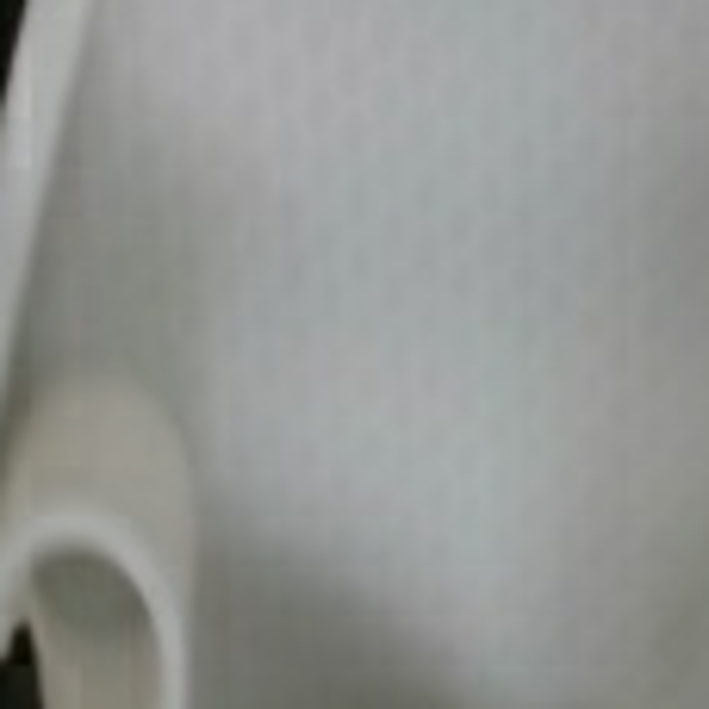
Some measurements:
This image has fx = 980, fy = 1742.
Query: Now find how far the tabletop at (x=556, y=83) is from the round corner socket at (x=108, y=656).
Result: 9.5 cm.
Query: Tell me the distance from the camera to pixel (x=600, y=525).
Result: 18.6 cm.
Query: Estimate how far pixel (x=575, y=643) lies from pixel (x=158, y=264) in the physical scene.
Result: 8.9 cm.
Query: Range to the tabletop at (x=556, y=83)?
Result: 16.6 cm.
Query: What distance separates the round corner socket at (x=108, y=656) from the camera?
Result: 17.5 cm.
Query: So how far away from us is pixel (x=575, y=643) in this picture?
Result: 19.1 cm.
